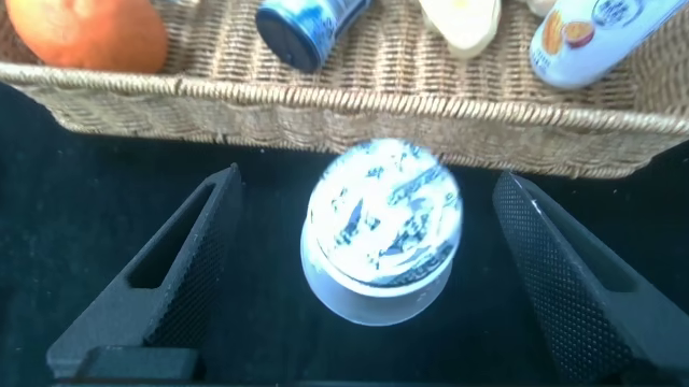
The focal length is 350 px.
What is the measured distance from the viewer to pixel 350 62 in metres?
0.240

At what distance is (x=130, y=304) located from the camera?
0.071 m

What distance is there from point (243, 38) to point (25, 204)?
184mm

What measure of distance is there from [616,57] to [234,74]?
23.2 centimetres

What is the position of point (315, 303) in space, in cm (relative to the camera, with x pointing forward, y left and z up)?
(20.0, 1.5, -6.1)

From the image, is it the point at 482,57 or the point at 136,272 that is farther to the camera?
the point at 482,57

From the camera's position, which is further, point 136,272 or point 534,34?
point 534,34

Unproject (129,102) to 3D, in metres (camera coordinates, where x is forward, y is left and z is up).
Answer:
(0.193, 0.118, 0.052)

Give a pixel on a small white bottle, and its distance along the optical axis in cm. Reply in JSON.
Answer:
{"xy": [383, 242], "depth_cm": 6.7}

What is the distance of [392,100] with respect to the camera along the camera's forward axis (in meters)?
0.161

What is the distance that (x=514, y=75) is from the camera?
9.16 inches

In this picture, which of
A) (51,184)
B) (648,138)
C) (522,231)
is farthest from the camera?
(51,184)

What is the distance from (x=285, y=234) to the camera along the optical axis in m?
0.214

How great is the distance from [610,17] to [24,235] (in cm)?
35.7

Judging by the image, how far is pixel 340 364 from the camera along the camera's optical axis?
190 mm

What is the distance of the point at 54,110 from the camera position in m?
0.223

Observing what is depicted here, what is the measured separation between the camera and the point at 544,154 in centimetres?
19.5

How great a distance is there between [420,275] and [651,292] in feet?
0.173
